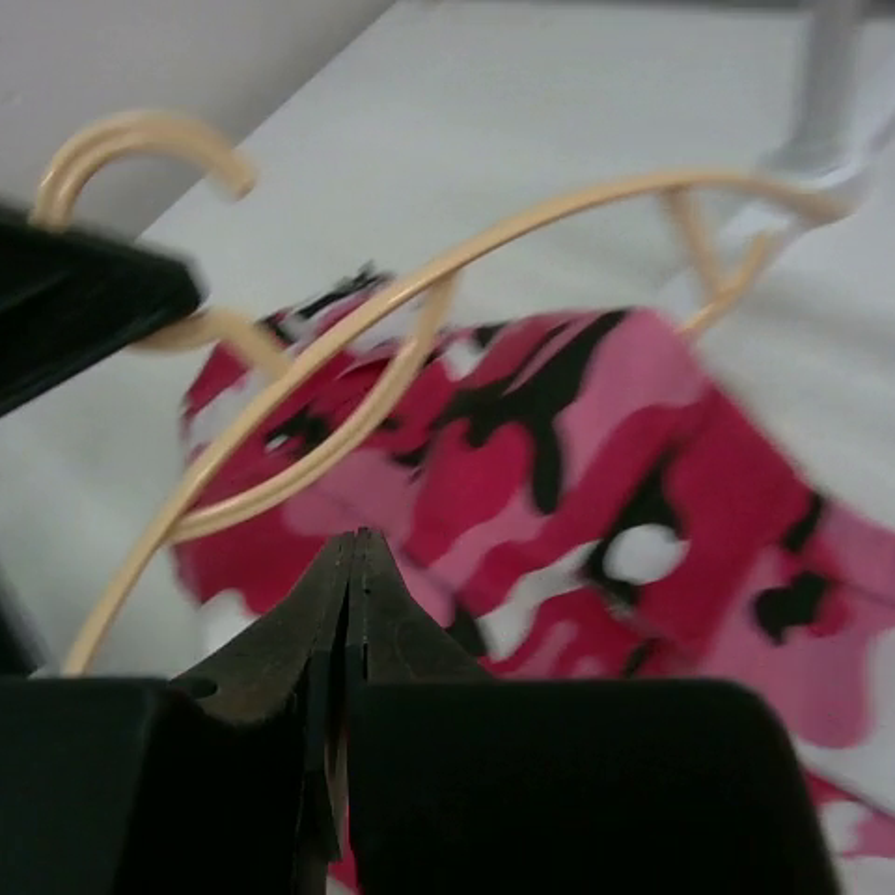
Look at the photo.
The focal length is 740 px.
- Operator check: the fabric at (679,485) left or right of TCP?
- Right for the fabric at (679,485).
- How far ahead along the tool axis is the fabric at (679,485) from the TCP? Give it in meters.
- I'd say 0.111 meters.
